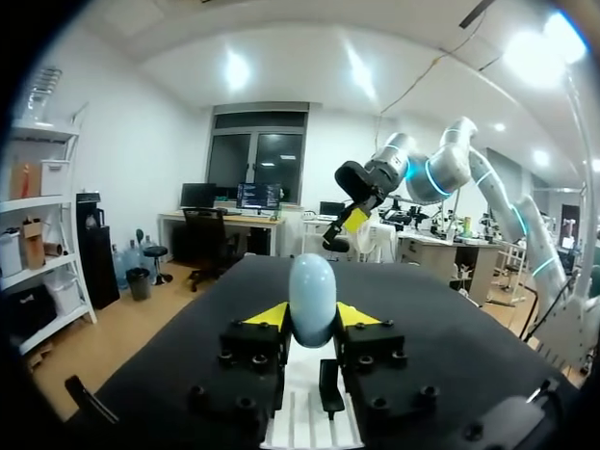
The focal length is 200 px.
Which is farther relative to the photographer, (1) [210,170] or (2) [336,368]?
(1) [210,170]

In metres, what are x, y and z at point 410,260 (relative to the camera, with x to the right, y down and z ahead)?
(0.979, 0.316, 1.588)

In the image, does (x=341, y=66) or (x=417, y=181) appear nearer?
(x=417, y=181)

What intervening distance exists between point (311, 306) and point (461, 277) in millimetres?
2043

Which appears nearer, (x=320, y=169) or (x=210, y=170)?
(x=320, y=169)

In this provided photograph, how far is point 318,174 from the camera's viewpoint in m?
2.767

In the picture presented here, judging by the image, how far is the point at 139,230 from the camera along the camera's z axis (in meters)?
1.674

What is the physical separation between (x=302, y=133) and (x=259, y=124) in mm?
710

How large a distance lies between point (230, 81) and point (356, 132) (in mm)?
1899

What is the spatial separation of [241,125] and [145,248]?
2.285 m

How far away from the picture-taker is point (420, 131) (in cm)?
241.7

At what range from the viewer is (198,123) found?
2685 millimetres

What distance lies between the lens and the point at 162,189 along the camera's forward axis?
2164mm

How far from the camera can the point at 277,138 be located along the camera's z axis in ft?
9.462

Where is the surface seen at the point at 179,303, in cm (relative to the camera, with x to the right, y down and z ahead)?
(-107.8, 68.2, 147.2)

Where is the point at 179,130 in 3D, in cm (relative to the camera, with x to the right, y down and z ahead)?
(-173.2, -133.8, 228.9)

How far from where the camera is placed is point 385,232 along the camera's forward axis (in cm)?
115.7

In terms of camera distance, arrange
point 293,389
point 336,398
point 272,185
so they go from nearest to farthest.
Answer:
1. point 336,398
2. point 293,389
3. point 272,185

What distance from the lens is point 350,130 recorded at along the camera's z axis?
8.753 ft

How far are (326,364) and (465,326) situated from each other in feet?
1.045

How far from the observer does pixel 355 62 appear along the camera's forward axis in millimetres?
1522

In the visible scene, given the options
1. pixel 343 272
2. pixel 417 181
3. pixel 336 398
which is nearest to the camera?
pixel 336 398

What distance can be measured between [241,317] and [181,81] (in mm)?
2793
